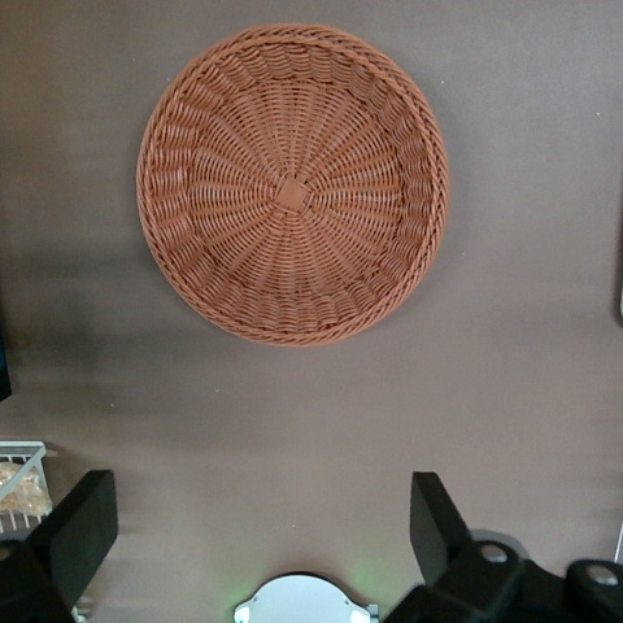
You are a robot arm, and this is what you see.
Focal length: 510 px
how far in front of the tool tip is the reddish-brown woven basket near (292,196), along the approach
0.368 m
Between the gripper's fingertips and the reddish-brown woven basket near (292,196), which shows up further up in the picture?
the reddish-brown woven basket near (292,196)
